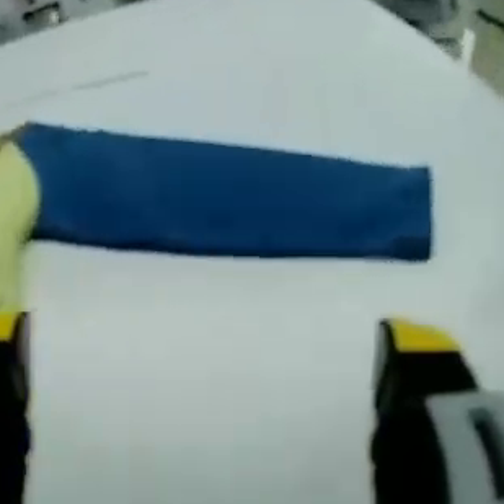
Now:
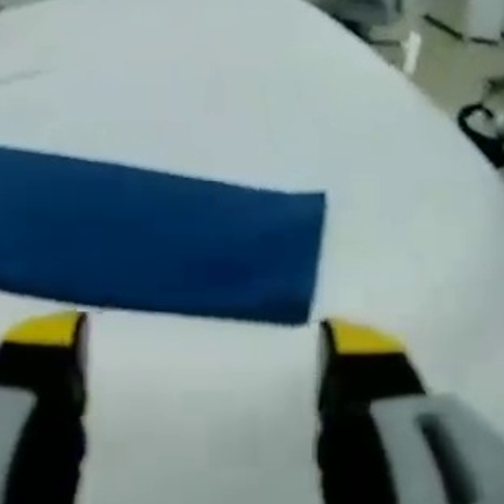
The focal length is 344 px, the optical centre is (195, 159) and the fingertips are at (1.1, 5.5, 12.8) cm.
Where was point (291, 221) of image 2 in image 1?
[405, 189]
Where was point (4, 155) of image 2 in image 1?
[135, 143]
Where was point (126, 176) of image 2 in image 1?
[261, 156]
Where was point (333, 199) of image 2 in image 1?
[435, 175]
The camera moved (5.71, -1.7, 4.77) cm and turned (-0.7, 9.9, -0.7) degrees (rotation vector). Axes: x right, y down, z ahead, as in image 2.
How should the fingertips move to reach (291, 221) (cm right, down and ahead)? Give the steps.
Match in image 1: (405, 189)
Lens distortion: too large to triangulate
Depth by eye ~ 19.5 cm
Right of the camera ~ 5.7 cm
Down from the camera ~ 3.7 cm
Offset = (right, down, depth) - fingertips = (5.7, 3.7, 19.5) - (1.1, 5.5, 12.8) = (4.6, -1.8, 6.7) cm
Would closing now pinch that exact spot? no
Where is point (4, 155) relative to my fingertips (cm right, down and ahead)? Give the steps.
Match in image 1: (135, 143)
Lens distortion: too large to triangulate
Depth by eye ~ 27.2 cm
Right of the camera ~ -17.0 cm
Down from the camera ~ -0.3 cm
Offset = (right, down, depth) - fingertips = (-17.0, -0.3, 27.2) - (1.1, 5.5, 12.8) = (-18.1, -5.8, 14.4) cm
Would closing now pinch that exact spot? no
